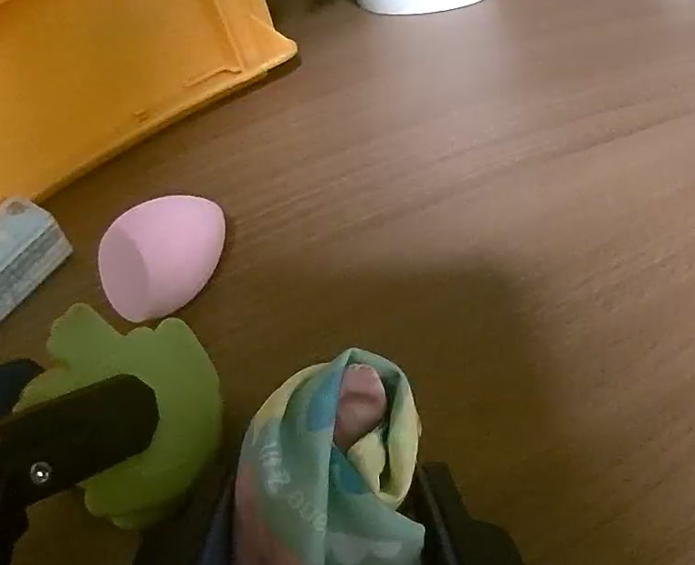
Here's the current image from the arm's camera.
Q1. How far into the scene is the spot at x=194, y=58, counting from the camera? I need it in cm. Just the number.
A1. 28.7

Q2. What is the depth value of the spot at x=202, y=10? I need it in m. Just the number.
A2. 0.272

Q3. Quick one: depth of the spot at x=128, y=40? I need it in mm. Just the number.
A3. 260

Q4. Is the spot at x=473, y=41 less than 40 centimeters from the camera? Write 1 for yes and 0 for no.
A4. 1

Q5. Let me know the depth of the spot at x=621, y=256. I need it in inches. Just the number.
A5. 6.4

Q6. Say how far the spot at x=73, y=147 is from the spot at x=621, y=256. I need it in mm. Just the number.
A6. 267

